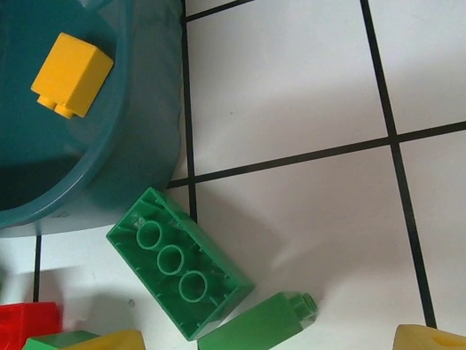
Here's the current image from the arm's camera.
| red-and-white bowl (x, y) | no red-and-white bowl in view |
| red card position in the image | red card not visible |
| yellow lego pixel | 72,74 |
| the red lego z-depth | 16.7 cm |
